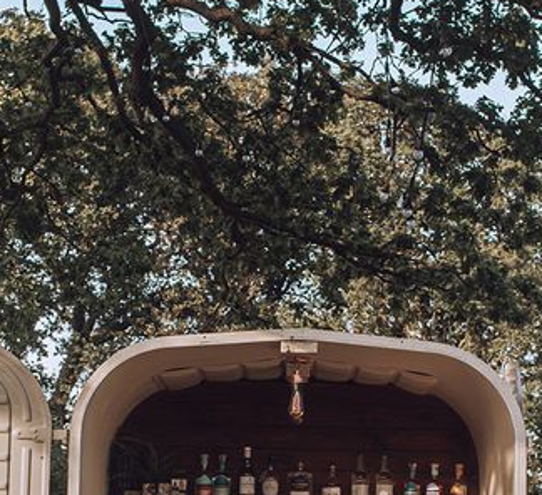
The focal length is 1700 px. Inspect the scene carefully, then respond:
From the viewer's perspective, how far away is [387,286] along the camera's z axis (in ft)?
49.1

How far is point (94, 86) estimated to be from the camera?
14855mm

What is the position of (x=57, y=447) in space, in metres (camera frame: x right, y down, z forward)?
(-2.63, 2.46, 21.00)

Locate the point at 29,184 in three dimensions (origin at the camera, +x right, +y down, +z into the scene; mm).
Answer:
(-2157, -559, 15237)

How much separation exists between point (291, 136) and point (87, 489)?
282 inches

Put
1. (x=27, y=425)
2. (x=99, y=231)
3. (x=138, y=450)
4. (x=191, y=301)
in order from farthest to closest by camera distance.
(x=191, y=301)
(x=99, y=231)
(x=138, y=450)
(x=27, y=425)

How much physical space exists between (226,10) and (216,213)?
2.00 meters

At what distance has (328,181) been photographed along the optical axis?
48.5ft

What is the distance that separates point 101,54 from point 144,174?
1.32m

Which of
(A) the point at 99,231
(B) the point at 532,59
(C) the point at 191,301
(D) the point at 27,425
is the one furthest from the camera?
(C) the point at 191,301

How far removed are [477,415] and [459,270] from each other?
545cm

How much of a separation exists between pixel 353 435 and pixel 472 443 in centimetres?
70

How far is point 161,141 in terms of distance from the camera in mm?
14562

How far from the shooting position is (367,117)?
87.5 feet

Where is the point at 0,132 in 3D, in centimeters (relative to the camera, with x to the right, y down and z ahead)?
(-232, -98, 1467)

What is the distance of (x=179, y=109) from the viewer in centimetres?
1498

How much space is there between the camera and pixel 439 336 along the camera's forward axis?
16768mm

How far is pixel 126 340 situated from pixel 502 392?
1509 cm

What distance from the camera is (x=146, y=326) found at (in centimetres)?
2160

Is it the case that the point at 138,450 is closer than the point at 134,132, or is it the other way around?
the point at 138,450

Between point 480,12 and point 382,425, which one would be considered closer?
point 382,425

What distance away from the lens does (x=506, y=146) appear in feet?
44.4

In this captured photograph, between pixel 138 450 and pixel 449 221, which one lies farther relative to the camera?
pixel 449 221
